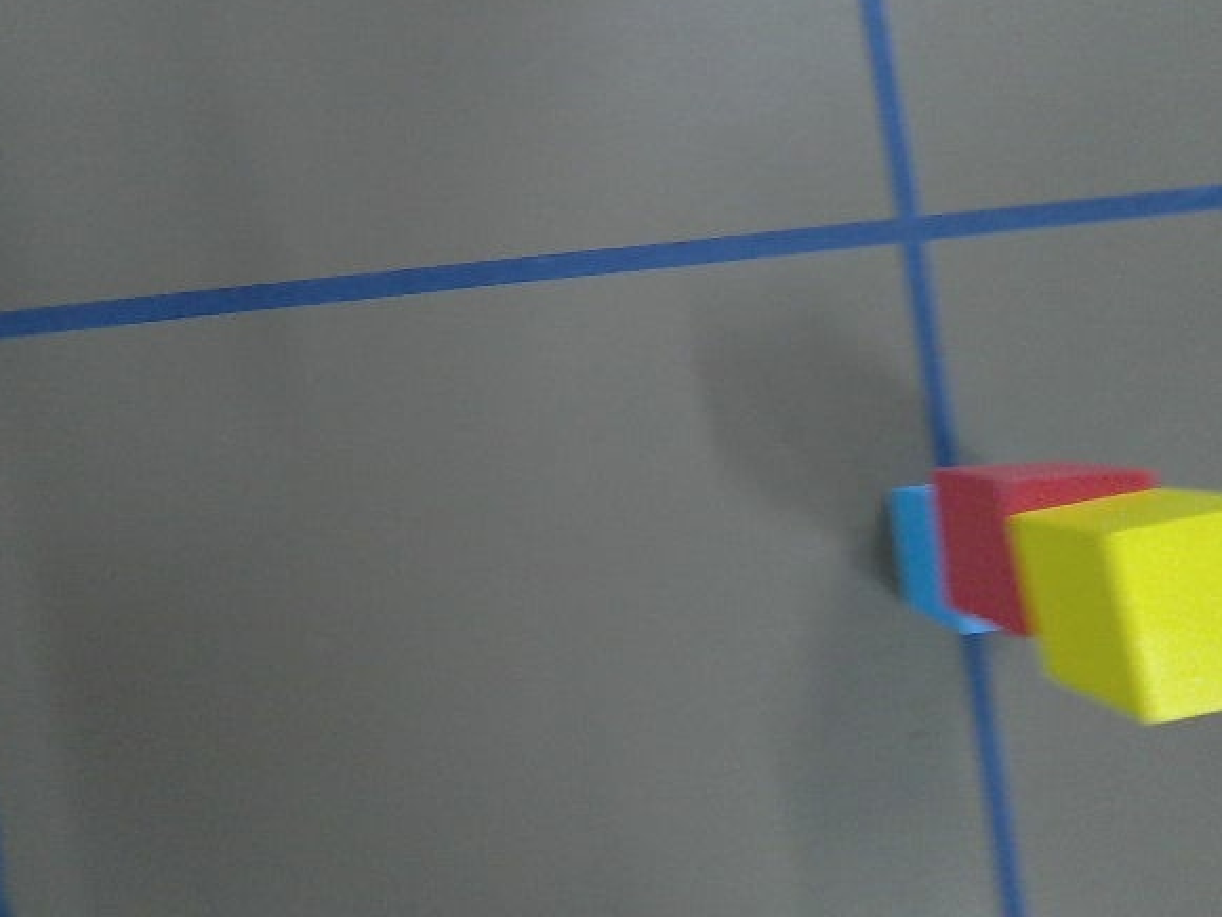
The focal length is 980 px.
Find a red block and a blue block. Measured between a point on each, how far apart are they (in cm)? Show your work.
Red block: pixel (979, 497), depth ≈ 32.6 cm
Blue block: pixel (913, 505), depth ≈ 38.7 cm
Offset in the image plane ≈ 0.8 cm
Depth offset = 38.7 - 32.6 = 6.1 cm
Straight-line distance = √(offset in the image plane² + depth offset²) = √(0.8² + 6.1²) = 6.2 cm
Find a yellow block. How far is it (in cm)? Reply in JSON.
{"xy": [1124, 648], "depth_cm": 26.1}
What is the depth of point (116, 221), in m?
0.390
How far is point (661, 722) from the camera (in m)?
0.392
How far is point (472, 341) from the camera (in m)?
0.392
